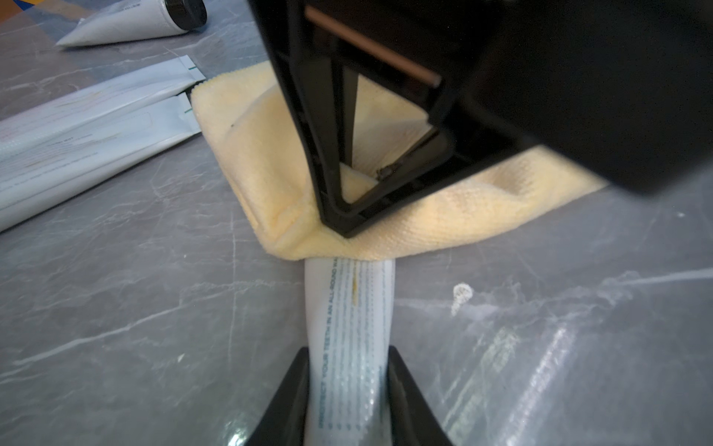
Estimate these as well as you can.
Prompt: Work out how far the spot at pixel (456,346) is from the camera's viewpoint. A rough figure will do.
Response: Around 101 millimeters.

Prompt: Find how much deeper the spot at pixel (451,270) is than the spot at pixel (344,360) in this image. A rough figure will do.
Response: Around 31 millimeters.

Prompt: What's the depth of the spot at pixel (192,121) in this frame? A rough figure will do.
Response: Around 171 millimeters.

Prompt: Is distance camera to the spot at pixel (239,375) smaller than 200 millimeters? True or false?
Response: True.

Prompt: Let me check the distance from the spot at pixel (456,346) to the spot at pixel (239,375). A rough figure will do.
Response: Around 91 millimeters.

Prompt: Which is closest to the camera between the spot at pixel (78,167) and the spot at pixel (628,290)?
Response: The spot at pixel (628,290).

Prompt: How far is the spot at pixel (451,270) away from the spot at pixel (78,167)? A rough figure will do.
Response: Around 220 millimeters.

